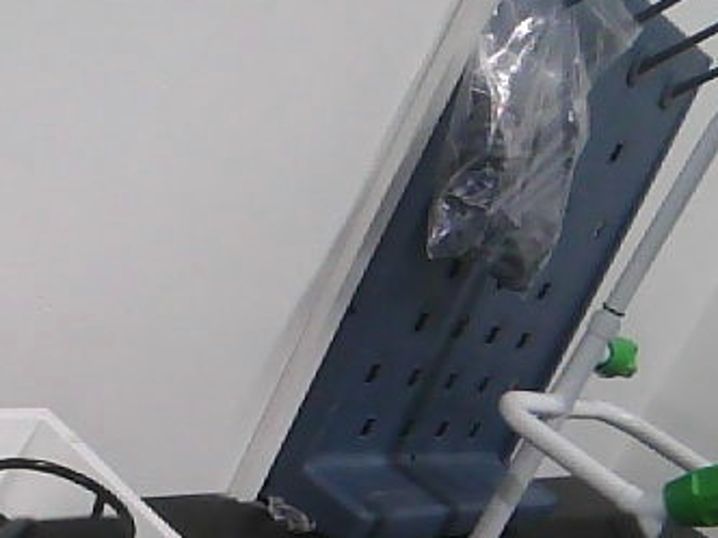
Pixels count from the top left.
Operator: Which one is farther, camera-wise: the surface at (621,96) or the surface at (680,515)?
Robot: The surface at (621,96), by depth.
Operator: Which one is farther, camera-wise: the surface at (48,439) or the surface at (271,463)?
Robot: The surface at (271,463), by depth.
Operator: Which one is farther, camera-wise: the surface at (83,335) or the surface at (429,487)?
Robot: The surface at (429,487), by depth.
Operator: Now find how far the surface at (48,439) is from the surface at (83,335).
Robot: Roughly 0.155 metres.
Operator: What's the camera's distance to the surface at (660,366)?
Robot: Depth: 1.438 metres.
